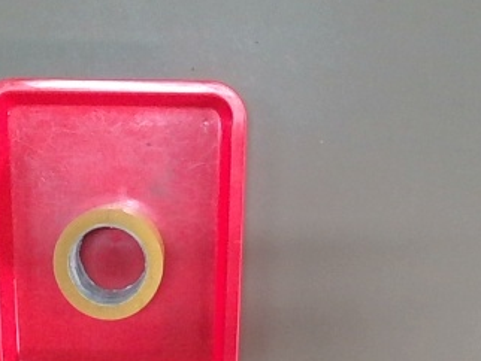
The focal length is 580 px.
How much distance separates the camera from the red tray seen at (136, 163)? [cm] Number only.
60.0

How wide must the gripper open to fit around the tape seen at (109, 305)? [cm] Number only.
11.0

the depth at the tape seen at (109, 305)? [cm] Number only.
58.5

